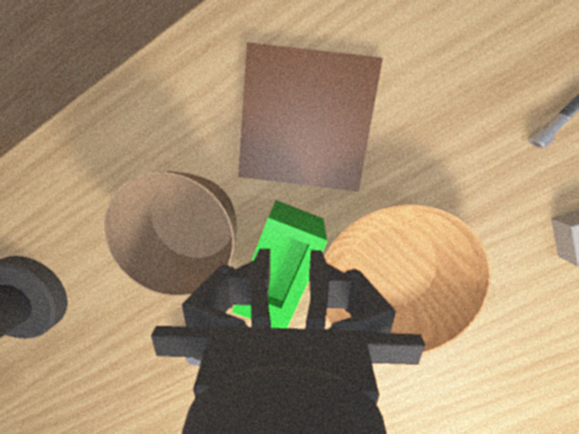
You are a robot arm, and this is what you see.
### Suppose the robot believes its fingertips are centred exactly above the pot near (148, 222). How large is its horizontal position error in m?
0.101

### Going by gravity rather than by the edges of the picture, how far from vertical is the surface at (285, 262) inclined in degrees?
90

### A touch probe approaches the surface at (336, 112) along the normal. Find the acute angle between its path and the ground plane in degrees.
90

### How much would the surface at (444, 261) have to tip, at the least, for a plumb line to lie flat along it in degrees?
48

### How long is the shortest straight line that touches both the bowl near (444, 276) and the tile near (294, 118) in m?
0.026

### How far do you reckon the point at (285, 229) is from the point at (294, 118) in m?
0.098

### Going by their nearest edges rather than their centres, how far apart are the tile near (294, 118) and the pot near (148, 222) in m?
0.018

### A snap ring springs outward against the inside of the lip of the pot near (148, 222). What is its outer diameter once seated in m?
0.102

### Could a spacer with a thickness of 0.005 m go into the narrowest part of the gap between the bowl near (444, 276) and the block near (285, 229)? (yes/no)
Yes.

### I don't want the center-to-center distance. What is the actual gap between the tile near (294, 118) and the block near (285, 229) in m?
0.018

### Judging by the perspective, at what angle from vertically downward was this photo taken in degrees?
17

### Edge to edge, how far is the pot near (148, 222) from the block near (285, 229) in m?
0.015

